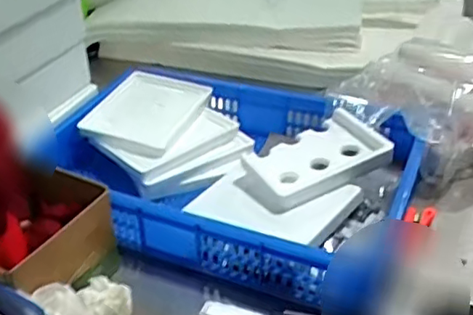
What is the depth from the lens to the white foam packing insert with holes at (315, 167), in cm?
84.4
